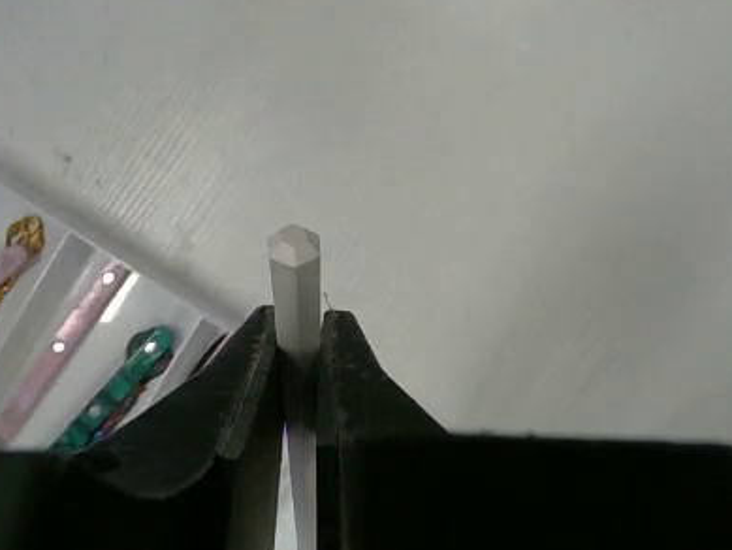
### How far away does the point at [509, 31] sit from the point where this was shot? Report lengths in millimeters.
395 millimeters

### What's the distance from my viewpoint to the point at [292, 29]? Report lengths in millimeters.
392 millimeters

### What's the z-distance of the point at [72, 204] from the camera? Report lengths in millimeters.
395 millimeters

### Camera distance of the point at [159, 311]? Report lengths in millimeters.
397 millimeters

### Please report the distance between the lens and the point at [702, 97]. Report lengths in millimeters.
400 millimeters

### Depth estimate for the point at [85, 253], please. Report lengths in millimeters.
394 millimeters

### Need depth of the point at [714, 326] from the camera. Report lengths in millimeters.
409 millimeters

